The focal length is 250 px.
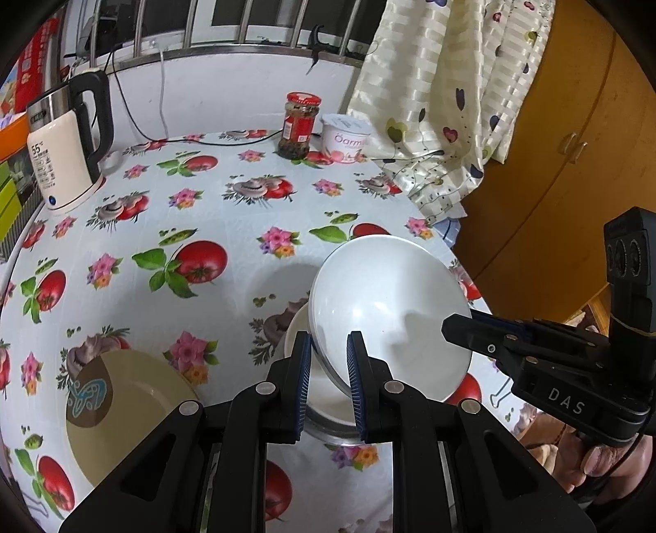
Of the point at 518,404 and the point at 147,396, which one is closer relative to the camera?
the point at 147,396

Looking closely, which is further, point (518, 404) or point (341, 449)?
point (518, 404)

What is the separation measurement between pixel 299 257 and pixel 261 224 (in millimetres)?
77

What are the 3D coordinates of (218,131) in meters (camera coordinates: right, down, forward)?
(-0.300, -0.400, 0.573)

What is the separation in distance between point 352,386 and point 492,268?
106.6 cm

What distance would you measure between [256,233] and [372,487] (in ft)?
1.06

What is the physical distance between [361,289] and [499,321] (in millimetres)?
100

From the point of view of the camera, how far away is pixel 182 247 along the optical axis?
281mm

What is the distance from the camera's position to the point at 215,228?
0.31m

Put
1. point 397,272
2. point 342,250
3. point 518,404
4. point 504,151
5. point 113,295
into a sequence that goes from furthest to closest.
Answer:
point 504,151 → point 518,404 → point 113,295 → point 397,272 → point 342,250

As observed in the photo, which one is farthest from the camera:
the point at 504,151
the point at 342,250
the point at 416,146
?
the point at 504,151

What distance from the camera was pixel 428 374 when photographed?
14.6cm

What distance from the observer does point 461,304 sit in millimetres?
156

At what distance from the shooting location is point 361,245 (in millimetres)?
158

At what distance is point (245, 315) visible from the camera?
25.0 cm

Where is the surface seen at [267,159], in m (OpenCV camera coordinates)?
(-0.117, -0.231, 0.453)

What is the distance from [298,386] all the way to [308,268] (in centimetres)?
23.0

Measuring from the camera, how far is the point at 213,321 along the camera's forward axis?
0.777 ft

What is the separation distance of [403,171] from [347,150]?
0.707 ft

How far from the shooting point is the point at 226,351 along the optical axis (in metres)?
0.22

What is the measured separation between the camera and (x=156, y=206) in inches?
12.25

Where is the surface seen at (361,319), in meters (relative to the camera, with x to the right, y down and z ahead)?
(0.024, 0.030, 0.169)

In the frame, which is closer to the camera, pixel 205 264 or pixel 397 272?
pixel 397 272
